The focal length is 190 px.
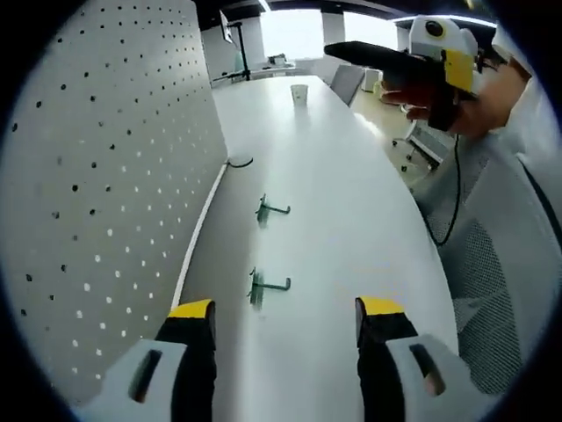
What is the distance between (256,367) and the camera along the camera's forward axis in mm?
140

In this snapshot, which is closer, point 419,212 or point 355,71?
point 419,212

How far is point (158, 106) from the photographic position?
5.94 inches

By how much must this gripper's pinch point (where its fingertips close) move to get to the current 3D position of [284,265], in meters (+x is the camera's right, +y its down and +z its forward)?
(0.003, 0.010, 0.092)

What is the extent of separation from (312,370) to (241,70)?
7.139 ft

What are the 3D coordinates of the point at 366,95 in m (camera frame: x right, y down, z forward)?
(2.031, -2.930, 3.544)

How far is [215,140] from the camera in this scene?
0.319 m

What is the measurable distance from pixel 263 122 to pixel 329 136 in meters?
0.223

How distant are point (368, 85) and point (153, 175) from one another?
531.1 cm

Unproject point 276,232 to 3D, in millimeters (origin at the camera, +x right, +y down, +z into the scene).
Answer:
(-10, 24, 250)

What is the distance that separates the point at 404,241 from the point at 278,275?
176mm

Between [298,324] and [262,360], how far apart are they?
0.055 meters

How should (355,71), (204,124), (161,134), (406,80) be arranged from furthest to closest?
(355,71)
(204,124)
(161,134)
(406,80)

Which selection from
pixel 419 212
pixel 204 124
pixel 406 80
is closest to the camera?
pixel 406 80

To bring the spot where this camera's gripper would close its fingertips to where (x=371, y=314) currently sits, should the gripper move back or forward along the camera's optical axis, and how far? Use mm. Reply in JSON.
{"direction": "back", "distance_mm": 41}

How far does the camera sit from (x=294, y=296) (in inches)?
7.48

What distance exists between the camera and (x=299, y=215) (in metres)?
0.265

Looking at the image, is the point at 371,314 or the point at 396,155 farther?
the point at 396,155

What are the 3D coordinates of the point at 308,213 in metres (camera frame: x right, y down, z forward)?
(0.036, -0.002, 0.268)

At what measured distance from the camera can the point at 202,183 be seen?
27.8cm

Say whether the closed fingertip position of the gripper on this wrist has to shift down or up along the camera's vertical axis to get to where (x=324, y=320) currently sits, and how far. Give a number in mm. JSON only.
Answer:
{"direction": "down", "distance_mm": 59}

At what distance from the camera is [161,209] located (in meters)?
0.179

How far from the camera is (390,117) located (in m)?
2.444

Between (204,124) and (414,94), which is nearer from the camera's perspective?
(414,94)

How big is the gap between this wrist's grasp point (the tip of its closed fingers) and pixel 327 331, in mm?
91

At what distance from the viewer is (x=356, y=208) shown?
26.4cm

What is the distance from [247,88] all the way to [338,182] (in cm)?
120.4
